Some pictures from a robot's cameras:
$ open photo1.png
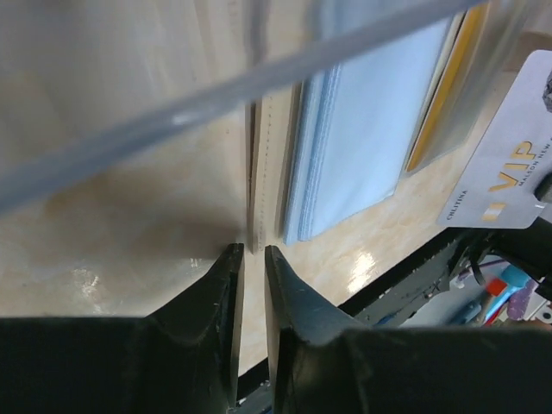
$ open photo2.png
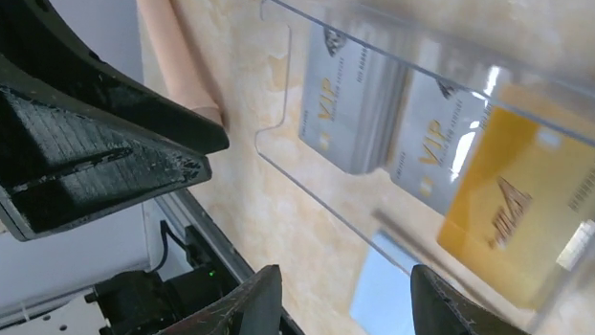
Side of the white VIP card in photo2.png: right.
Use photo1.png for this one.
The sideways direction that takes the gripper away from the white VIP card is left.
